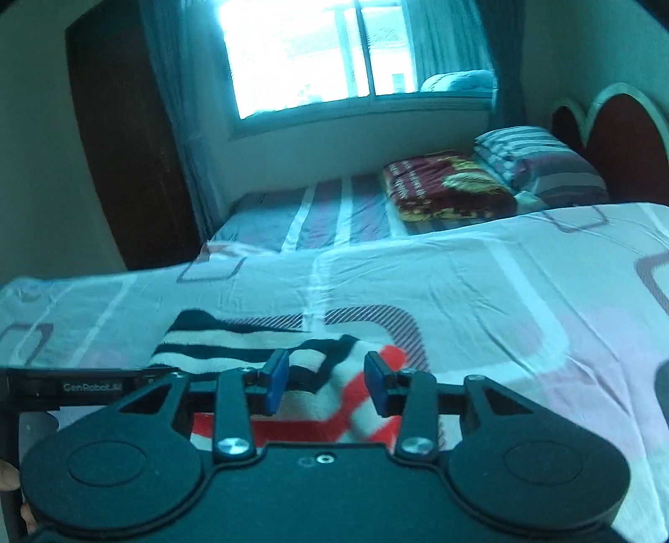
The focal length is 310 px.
- Locate a dark red blanket with one point. Not visible? Then just say 'NOT_FOUND'.
- (443,188)
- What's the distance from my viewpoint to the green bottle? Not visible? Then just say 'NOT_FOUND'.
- NOT_FOUND
- Camera distance of the spot at (517,93)?
- 133 cm.
- distance camera the striped pillow
Not visible? Then just say 'NOT_FOUND'.
- 99 cm.
